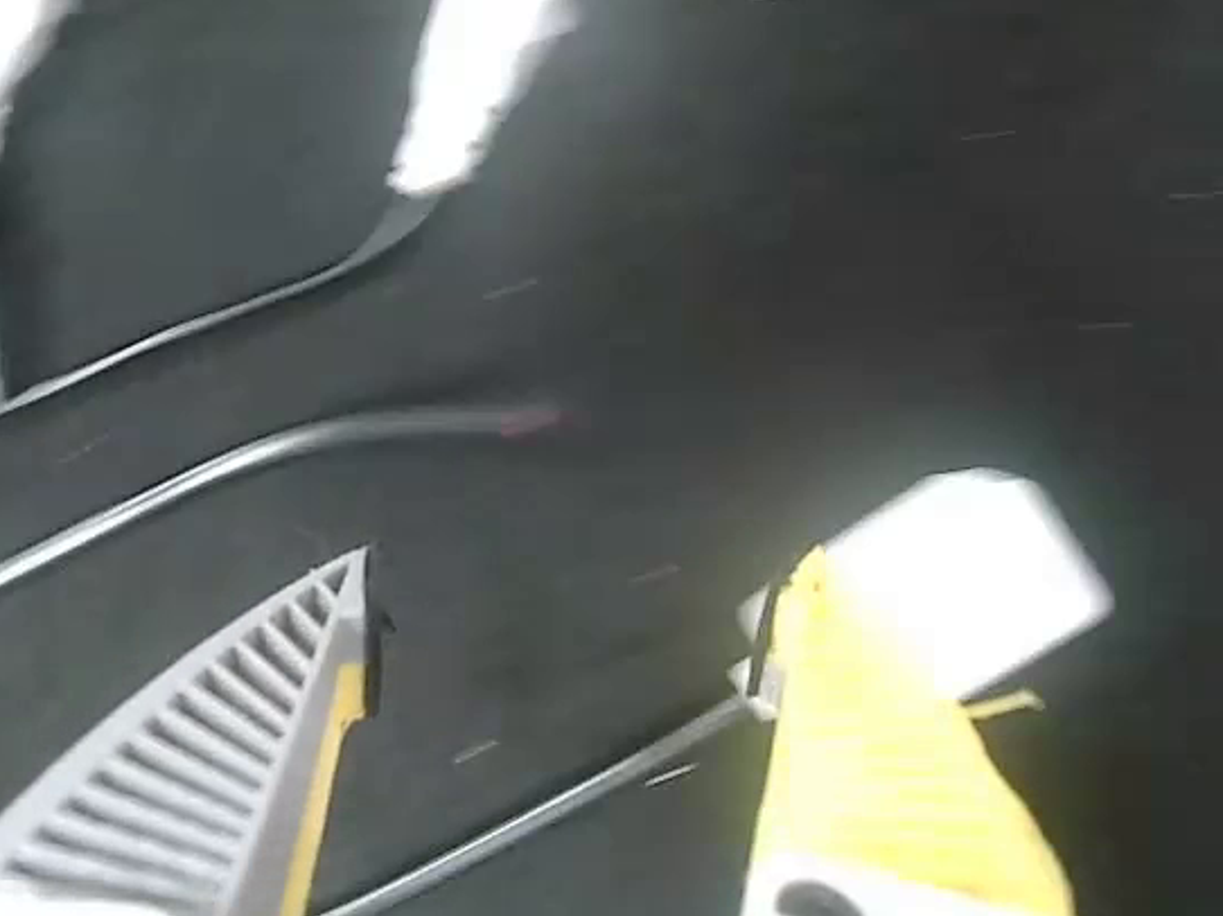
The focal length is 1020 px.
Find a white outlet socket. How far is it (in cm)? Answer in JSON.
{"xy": [964, 569], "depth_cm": 19.5}
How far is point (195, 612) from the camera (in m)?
0.20
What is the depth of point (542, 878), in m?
0.20
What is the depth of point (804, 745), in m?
0.09
